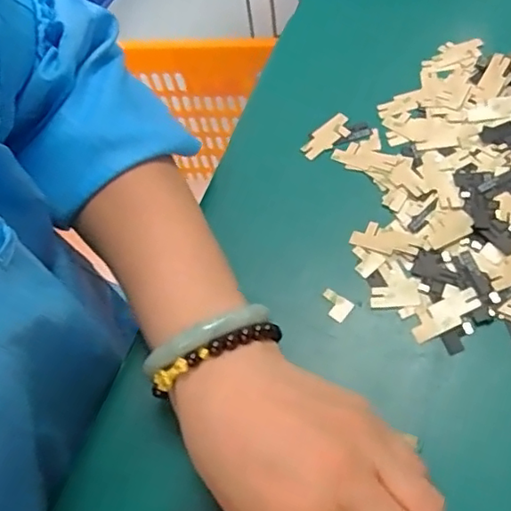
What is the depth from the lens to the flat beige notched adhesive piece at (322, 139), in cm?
39.3
